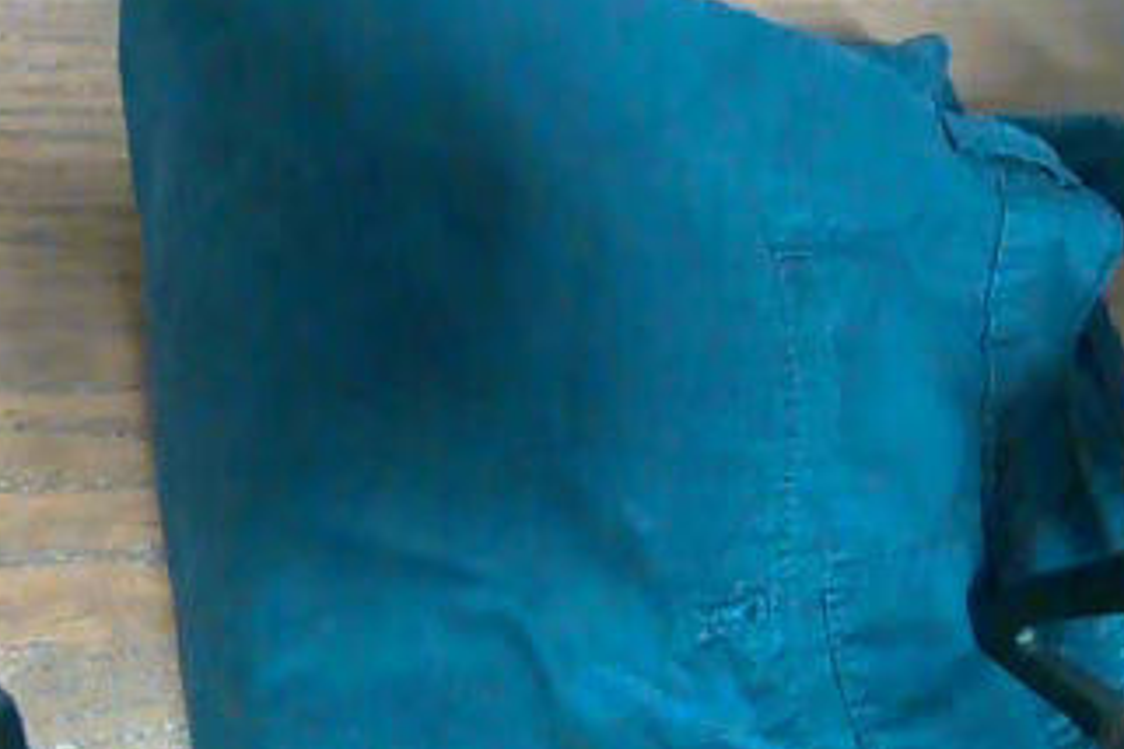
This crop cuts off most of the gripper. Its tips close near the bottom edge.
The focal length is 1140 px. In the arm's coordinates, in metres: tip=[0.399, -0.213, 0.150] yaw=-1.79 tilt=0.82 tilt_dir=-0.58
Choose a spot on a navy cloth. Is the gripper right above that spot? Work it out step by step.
Navy cloth: at (642, 369)
Where the gripper would land: (292, 710)
Offset right in the picture ≈ 0.076 m
Offset up in the picture ≈ 0.079 m
Picture right, in the arm's axes = (cos(yaw), sin(yaw)) = (cos(-1.79), sin(-1.79)) = (-0.217, -0.976)
Picture up, in the arm's axes = (-sin(yaw), cos(yaw)) = (0.976, -0.217)
Move = offset right × picture right + offset up × picture up = 0.076 × (-0.217, -0.976) + 0.079 × (0.976, -0.217) = (0.061, -0.091) m
New position = tip + move = (0.399, -0.213) + (0.061, -0.091) = (0.460, -0.304) m
Distance to move = √(0.061² + (-0.091)²) = 0.110 m
Lined up (within 0.02 m)? 0.110 ≥ 0.02, so no
